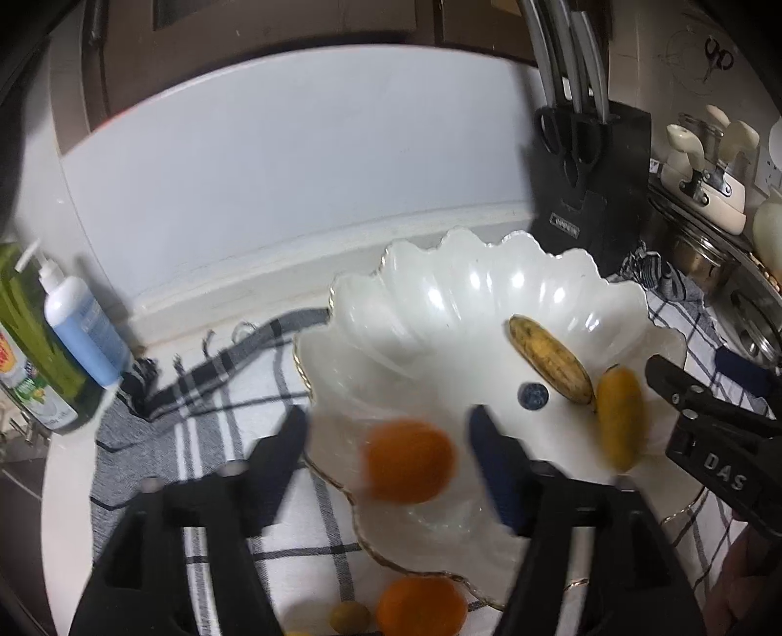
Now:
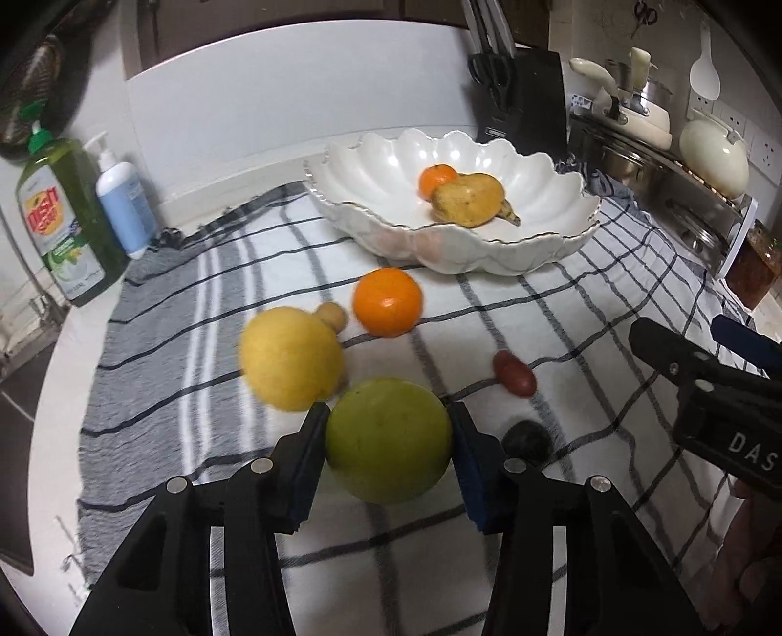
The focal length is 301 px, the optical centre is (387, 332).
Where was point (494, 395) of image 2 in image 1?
out of view
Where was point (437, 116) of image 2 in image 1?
[487, 191]
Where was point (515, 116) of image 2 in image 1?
[597, 208]
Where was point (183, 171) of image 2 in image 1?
[149, 279]
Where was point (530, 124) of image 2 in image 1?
[610, 214]
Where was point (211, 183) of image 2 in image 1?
[185, 297]
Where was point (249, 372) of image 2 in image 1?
out of view
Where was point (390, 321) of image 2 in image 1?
out of view
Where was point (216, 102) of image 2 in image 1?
[174, 185]
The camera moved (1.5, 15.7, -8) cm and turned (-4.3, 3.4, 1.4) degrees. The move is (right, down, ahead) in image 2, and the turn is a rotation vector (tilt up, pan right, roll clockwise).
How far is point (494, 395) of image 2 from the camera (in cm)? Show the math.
Same point in image 1: out of view, so can't triangulate
Depth: about 16.7 cm
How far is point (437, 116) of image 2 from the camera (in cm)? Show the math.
Same point in image 1: (487, 191)
Lens distortion: too large to triangulate
Depth: about 39.3 cm
